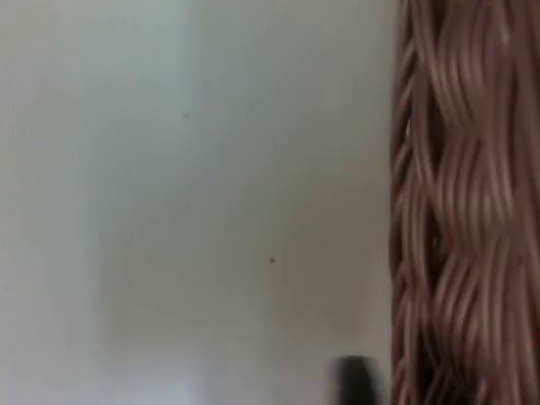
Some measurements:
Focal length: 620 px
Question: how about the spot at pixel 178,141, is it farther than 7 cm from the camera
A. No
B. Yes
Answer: B. Yes

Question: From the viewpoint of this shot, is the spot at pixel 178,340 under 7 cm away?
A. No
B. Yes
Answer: A. No

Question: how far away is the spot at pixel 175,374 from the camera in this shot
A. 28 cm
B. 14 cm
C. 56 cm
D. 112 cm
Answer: B. 14 cm

